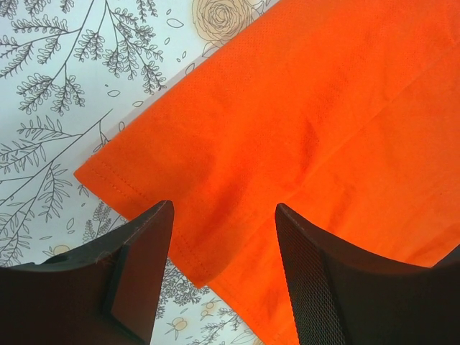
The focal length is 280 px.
Question: What is the distance that the fingertips are from the orange cloth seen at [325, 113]?
Answer: 12.0 cm

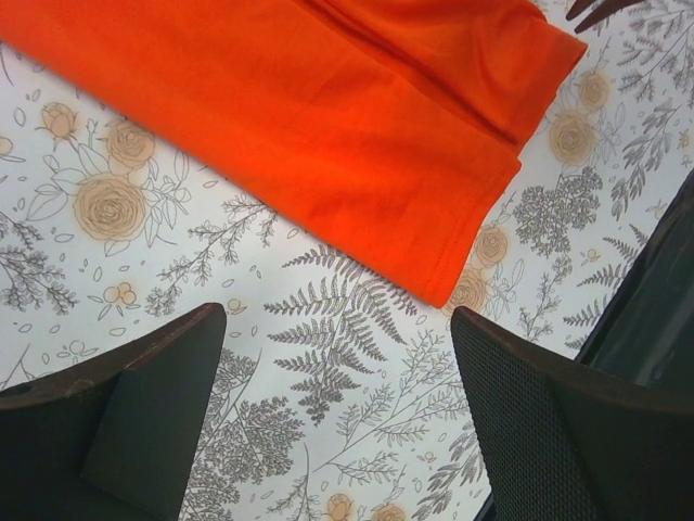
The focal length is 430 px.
Question: What is the distance that the fingertips are from the cloth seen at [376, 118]?
Answer: 16.9 cm

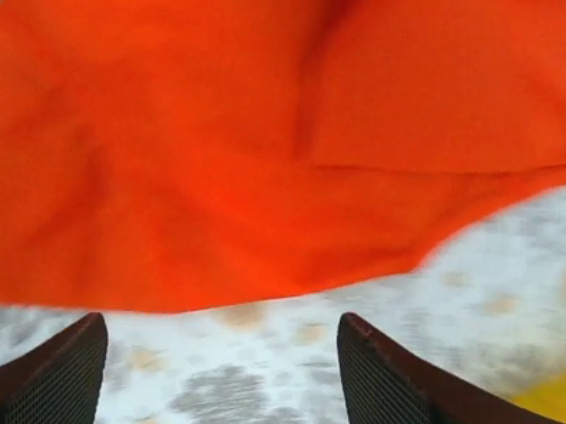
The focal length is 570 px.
Question: What is the distance that the fingertips are from the cloth seen at [211, 105]?
Answer: 17.5 cm

